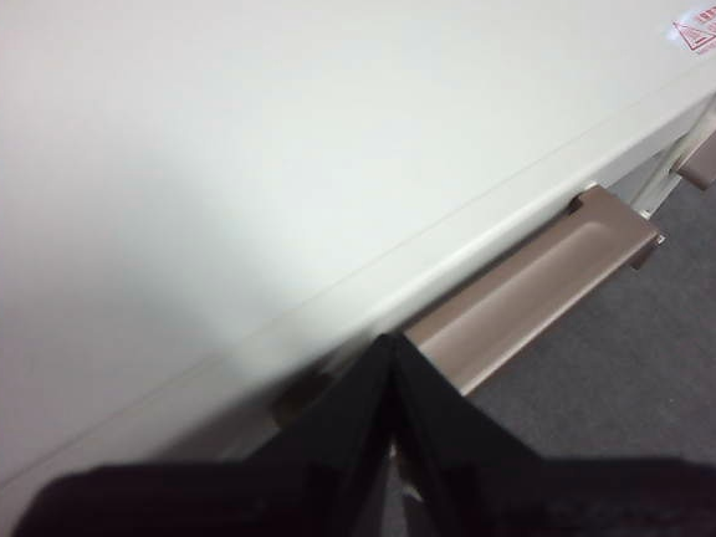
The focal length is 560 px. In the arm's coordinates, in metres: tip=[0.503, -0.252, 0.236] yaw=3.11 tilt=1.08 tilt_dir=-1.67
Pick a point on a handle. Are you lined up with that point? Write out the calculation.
Handle: pixel (476, 328)
Where the gripper would land if lowered straight down: (393, 381)
Gap right in the picture ≈ 0.024 m
Gap up in the picture ≈ 0.025 m
Picture right, in the arm's axes = (cos(yaw), sin(yaw)) = (cos(3.11), sin(3.11)) = (-1.000, 0.032)
Picture up, in the arm's axes = (-sin(yaw), cos(yaw)) = (-0.032, -1.000)
Move = gap right × picture right + gap up × picture up = 0.024 × (-1.000, 0.032) + 0.025 × (-0.032, -1.000) = (-0.025, -0.024) m
Target = tip + move = (0.503, -0.252) + (-0.025, -0.024) = (0.478, -0.276) m
Length of the move = √((-0.025)² + (-0.024)²) = 0.035 m
Lined up (within 0.02 m)? 0.035 ≥ 0.02, so no
